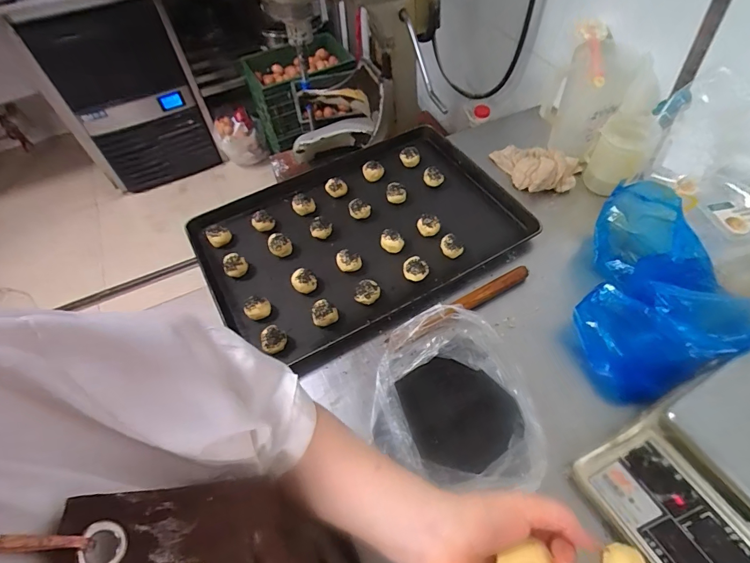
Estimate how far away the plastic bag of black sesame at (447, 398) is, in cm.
57.3
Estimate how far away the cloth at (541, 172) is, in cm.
88.2
